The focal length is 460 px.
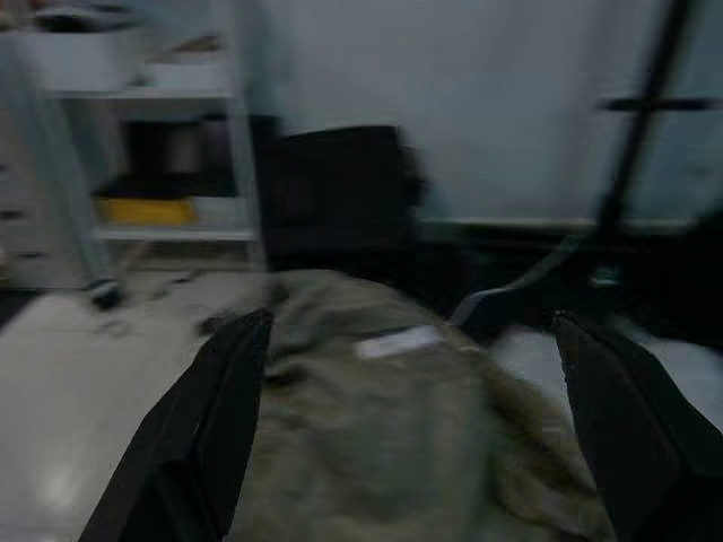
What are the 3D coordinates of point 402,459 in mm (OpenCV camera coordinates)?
(49, 237, 562)

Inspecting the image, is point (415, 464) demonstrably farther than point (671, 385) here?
Yes

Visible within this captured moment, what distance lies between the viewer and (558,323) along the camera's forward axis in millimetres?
113

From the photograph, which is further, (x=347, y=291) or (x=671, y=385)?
(x=347, y=291)

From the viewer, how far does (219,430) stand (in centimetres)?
7.8

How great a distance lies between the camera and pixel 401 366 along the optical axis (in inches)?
24.98

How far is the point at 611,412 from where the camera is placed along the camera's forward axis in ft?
0.28

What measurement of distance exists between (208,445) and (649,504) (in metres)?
0.07

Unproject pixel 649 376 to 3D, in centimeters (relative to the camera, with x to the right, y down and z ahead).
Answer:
(5.1, 2.0, 8.1)

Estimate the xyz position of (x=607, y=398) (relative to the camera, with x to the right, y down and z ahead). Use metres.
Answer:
(0.047, 0.025, 0.088)

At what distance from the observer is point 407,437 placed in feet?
1.88

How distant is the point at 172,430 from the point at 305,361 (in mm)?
606

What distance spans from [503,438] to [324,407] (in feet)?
0.79

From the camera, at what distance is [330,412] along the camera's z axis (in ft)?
1.96

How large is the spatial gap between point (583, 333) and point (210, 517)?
81mm

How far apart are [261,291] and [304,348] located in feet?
0.35

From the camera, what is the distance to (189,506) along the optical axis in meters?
0.07

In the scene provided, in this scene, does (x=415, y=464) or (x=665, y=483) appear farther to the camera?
(x=415, y=464)

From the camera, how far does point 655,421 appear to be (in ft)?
0.24

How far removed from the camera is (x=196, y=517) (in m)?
0.07

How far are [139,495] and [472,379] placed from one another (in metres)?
0.60
